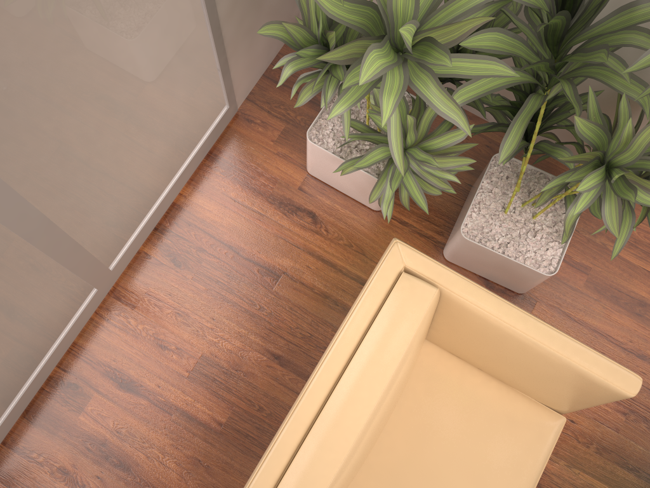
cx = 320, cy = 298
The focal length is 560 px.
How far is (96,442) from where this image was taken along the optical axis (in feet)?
7.70

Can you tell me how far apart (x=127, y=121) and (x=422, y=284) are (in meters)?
1.15

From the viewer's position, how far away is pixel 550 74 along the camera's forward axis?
153cm

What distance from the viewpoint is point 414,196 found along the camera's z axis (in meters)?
2.11

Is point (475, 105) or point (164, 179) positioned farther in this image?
point (164, 179)

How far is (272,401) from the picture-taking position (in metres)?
2.41

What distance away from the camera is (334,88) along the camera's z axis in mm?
1765

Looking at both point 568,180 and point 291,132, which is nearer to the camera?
point 568,180

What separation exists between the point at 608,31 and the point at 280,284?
1558 mm

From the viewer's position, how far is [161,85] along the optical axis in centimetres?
200

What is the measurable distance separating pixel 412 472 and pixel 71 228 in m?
1.47

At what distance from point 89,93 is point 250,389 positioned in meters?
1.31

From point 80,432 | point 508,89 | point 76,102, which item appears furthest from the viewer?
point 80,432

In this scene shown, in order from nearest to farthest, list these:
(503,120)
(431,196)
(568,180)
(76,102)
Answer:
(568,180) < (76,102) < (503,120) < (431,196)

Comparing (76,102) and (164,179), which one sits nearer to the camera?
(76,102)

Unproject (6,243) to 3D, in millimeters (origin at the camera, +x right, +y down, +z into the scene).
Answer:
(-953, -166, 1699)

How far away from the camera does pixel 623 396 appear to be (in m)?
1.68

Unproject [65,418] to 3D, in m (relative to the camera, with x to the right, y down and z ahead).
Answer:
(-1.08, 0.51, 2.37)

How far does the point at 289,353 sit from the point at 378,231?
2.30 ft

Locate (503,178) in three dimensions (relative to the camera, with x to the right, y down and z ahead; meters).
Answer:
(0.77, -0.50, 2.35)

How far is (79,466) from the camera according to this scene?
2323mm

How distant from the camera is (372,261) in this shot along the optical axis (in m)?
2.56

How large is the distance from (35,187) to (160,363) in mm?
982
